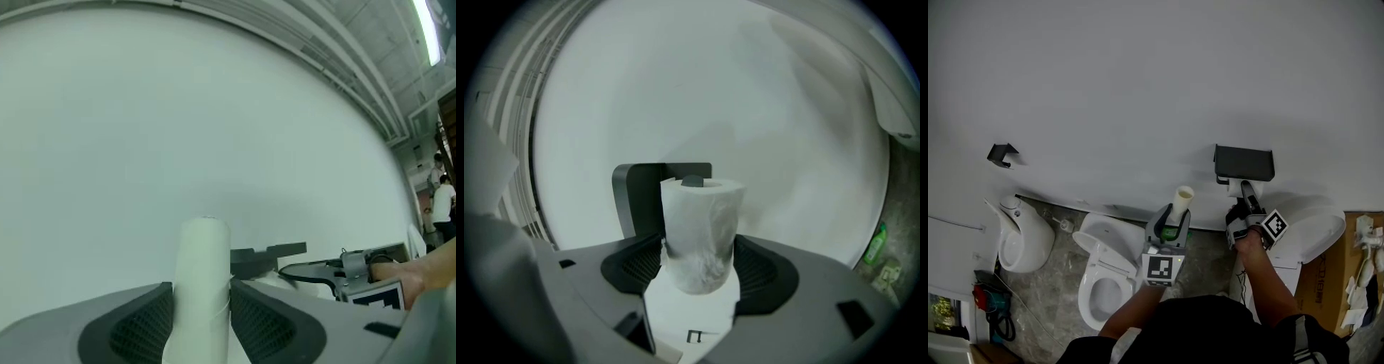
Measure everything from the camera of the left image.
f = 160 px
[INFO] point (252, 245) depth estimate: 33 centimetres
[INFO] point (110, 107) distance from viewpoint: 31 centimetres
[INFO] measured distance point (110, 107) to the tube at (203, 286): 42 centimetres
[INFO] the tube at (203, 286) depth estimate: 10 centimetres
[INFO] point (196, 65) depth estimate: 53 centimetres
